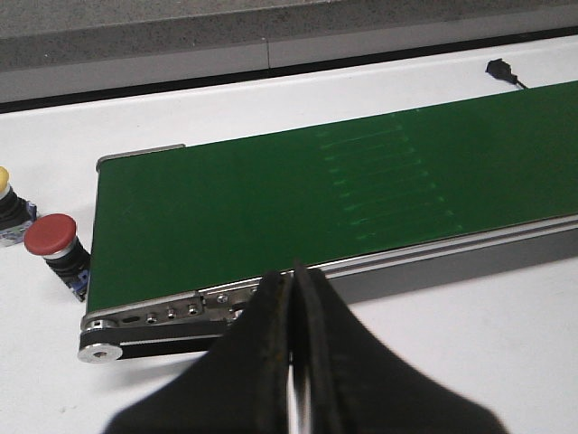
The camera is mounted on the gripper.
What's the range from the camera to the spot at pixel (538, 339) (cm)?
35.1cm
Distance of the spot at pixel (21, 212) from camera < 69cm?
Yes
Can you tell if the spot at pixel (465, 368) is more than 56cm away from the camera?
No
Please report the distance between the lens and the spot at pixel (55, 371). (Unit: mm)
348mm
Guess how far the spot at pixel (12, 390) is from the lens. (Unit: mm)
339mm
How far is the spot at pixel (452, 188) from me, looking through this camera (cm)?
36.3cm
